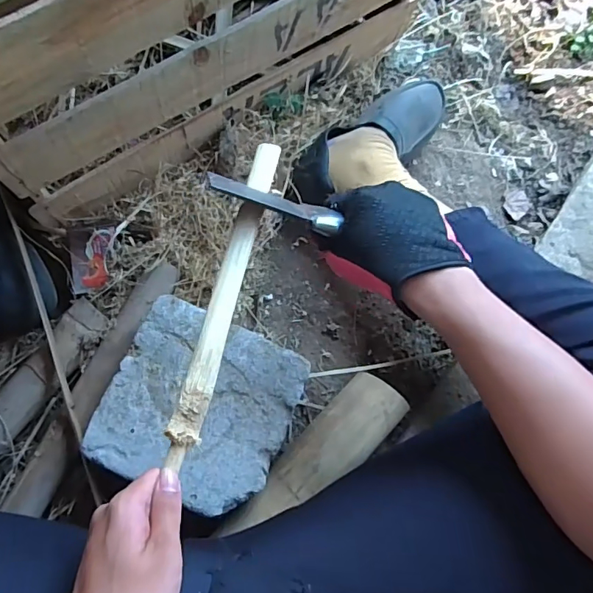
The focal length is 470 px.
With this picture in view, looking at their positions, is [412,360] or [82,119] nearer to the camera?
[82,119]

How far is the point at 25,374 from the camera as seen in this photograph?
1.739 ft

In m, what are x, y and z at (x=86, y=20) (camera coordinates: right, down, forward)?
(-0.167, -0.220, 0.344)

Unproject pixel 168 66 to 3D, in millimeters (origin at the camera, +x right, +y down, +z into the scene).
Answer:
(-132, -237, 459)

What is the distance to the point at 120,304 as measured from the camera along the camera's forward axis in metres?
0.586

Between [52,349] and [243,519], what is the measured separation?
11.45 inches

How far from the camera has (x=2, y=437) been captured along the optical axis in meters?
0.512

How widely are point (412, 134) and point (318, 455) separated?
43.9cm

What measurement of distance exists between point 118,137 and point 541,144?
63.6 centimetres

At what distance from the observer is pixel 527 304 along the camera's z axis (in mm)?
486

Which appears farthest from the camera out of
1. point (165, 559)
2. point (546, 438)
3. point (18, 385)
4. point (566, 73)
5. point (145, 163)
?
point (566, 73)

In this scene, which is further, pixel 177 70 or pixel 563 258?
pixel 563 258

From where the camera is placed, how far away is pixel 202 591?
0.358 m

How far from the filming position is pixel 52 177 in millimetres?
493

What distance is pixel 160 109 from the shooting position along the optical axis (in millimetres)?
507

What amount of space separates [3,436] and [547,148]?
0.862m

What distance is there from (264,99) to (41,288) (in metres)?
0.392

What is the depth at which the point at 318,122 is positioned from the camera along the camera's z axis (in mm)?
650

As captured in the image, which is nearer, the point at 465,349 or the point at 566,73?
the point at 465,349

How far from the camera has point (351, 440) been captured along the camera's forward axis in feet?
1.756

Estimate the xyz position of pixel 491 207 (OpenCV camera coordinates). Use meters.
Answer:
(0.277, -0.131, 0.729)

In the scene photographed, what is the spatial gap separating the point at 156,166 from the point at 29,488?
1.396ft

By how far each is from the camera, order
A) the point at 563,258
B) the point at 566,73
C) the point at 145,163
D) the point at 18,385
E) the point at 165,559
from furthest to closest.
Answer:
the point at 566,73
the point at 563,258
the point at 145,163
the point at 18,385
the point at 165,559
